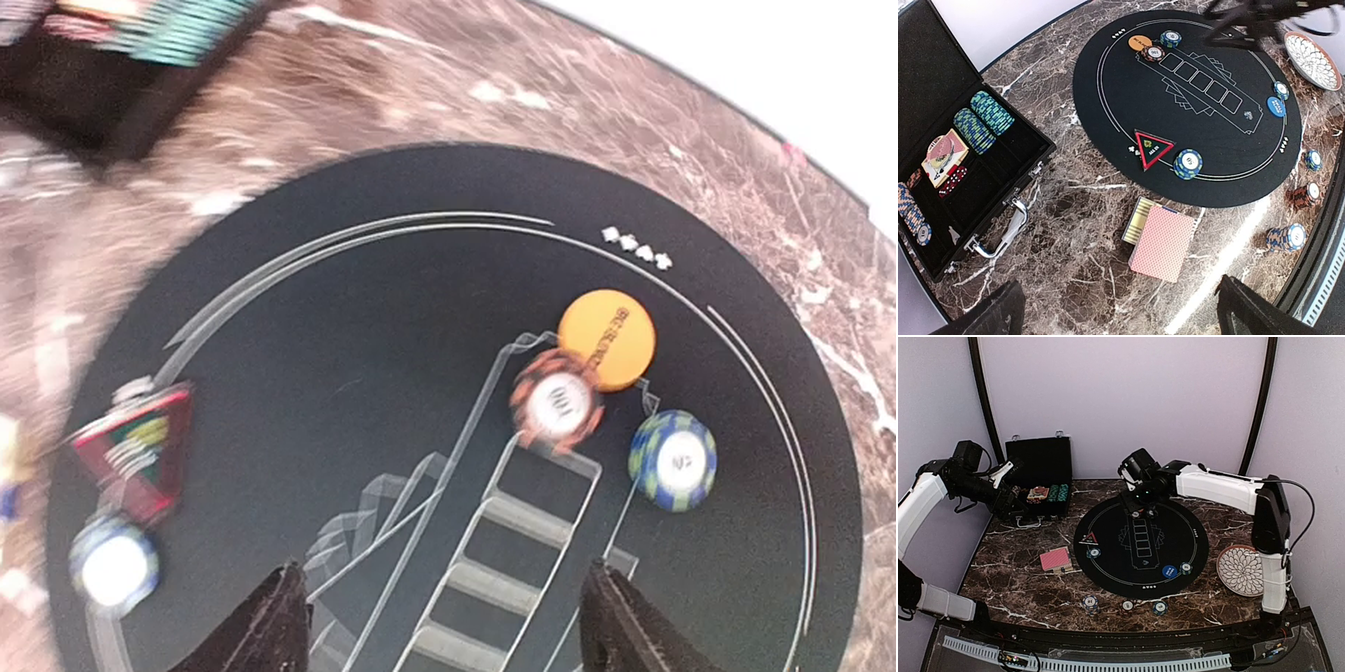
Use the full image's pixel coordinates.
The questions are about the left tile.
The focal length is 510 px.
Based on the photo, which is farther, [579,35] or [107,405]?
[579,35]

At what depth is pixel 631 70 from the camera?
0.296 m

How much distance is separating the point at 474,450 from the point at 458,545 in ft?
0.148

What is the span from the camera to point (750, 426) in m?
0.238

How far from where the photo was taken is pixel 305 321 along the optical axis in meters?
0.240

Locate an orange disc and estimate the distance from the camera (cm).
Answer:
(604, 337), 24.2 cm

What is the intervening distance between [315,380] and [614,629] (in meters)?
0.185

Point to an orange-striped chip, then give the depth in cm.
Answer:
(558, 404), 22.5 cm

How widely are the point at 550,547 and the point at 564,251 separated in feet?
0.486

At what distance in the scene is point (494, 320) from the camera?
0.245 meters

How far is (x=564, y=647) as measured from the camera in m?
0.207

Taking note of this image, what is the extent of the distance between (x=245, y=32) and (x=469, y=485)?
1.000 feet

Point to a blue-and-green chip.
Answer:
[674, 459]

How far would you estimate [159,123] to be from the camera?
0.246 metres

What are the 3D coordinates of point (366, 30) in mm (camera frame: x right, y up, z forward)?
(-54, 204, 293)

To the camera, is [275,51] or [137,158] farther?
[275,51]

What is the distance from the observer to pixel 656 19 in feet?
0.951

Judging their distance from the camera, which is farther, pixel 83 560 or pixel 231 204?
pixel 231 204

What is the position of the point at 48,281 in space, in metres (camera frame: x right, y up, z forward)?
(-0.244, 0.033, 0.240)

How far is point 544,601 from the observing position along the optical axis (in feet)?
0.696
